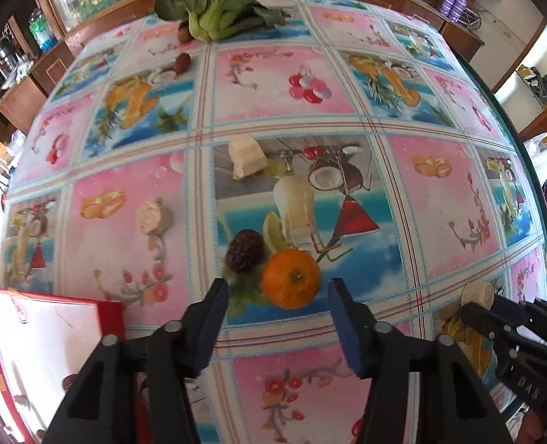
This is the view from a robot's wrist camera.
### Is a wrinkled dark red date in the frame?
yes

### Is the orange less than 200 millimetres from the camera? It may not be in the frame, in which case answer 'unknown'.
yes

